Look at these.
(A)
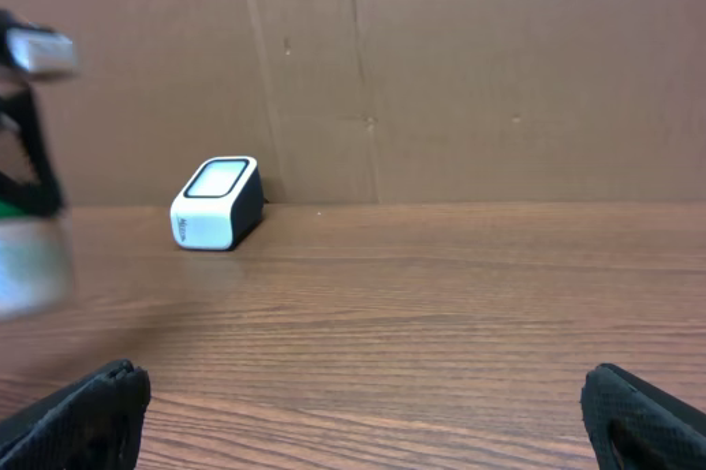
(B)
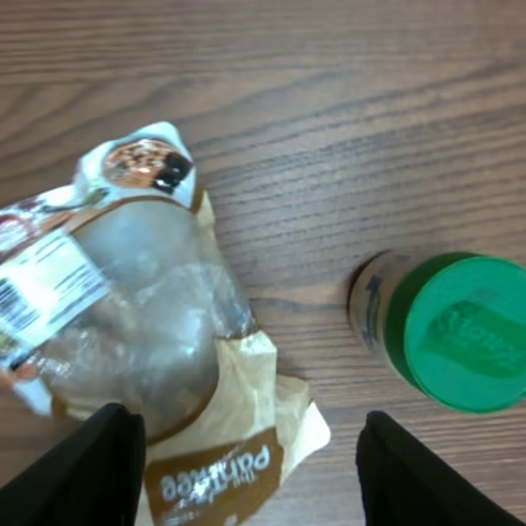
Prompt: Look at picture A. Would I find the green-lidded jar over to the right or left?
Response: left

